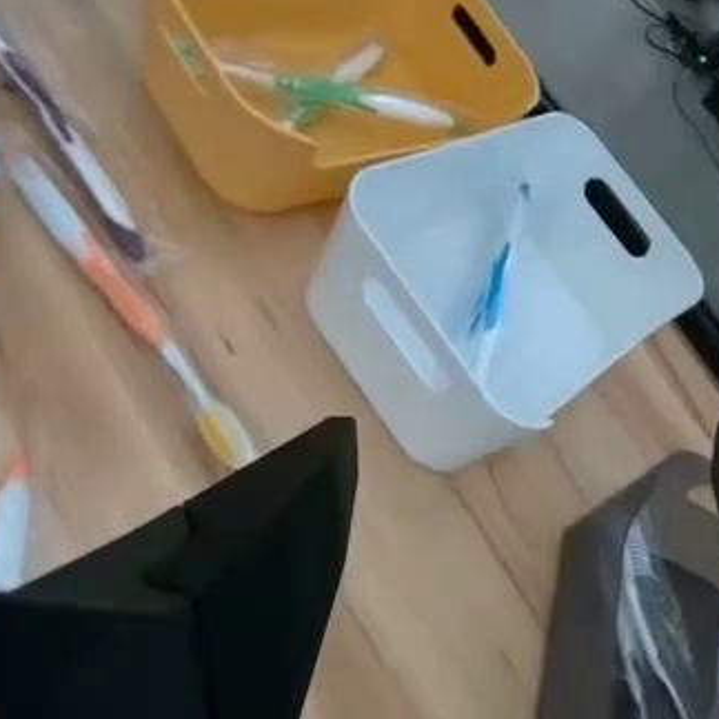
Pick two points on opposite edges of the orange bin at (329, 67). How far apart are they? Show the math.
True span ≈ 21.7 cm
Opposite edges: (145, 67), (531, 67)
Span in the image = 531 - 145 = 386 px
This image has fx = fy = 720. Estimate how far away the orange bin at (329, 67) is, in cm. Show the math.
Depth = focal length × true span / span in the image = 720 × 21.7 / 386 = 40.5 cm
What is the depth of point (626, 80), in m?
2.58
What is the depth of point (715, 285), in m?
2.24
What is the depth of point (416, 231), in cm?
41.5
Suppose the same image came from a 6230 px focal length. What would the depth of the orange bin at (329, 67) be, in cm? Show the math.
Depth = focal length × true span / span in the image = 6230 × 21.7 / 386 = 350.2 cm
